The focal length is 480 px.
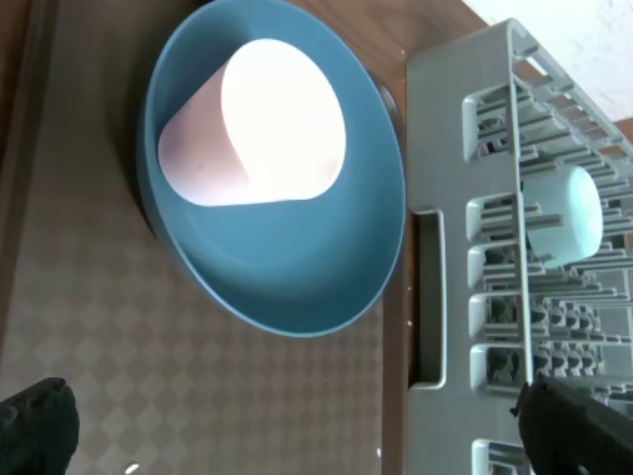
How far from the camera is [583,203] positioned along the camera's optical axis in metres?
0.510

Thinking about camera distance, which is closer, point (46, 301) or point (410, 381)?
point (46, 301)

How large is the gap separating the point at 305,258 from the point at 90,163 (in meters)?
0.154

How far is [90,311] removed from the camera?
23.5 centimetres

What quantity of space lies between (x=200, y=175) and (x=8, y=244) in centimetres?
9.3

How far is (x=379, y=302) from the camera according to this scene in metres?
0.397

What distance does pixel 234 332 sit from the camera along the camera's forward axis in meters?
0.294

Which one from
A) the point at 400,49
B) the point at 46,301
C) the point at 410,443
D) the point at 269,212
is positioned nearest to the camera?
the point at 46,301

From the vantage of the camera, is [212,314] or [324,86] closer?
[324,86]

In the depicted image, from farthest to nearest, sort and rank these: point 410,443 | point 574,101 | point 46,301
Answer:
point 574,101 > point 410,443 > point 46,301

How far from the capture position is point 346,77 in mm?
339

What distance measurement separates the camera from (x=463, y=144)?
0.423 m

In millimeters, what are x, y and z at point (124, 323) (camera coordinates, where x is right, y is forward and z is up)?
(-100, 246, -45)

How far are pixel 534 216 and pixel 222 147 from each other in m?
0.370

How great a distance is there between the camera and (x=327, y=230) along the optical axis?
1.163ft

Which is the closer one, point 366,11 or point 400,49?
point 366,11

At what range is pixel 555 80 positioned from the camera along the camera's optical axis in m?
0.516

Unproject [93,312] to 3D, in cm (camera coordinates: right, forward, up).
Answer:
(-11.2, 23.6, -3.8)

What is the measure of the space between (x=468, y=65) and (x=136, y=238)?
0.332 metres

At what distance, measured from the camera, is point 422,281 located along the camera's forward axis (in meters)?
0.427

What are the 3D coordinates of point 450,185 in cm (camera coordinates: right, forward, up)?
(11.6, 42.4, 4.5)

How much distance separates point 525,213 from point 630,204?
382mm

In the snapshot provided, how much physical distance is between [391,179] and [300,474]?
0.213 m
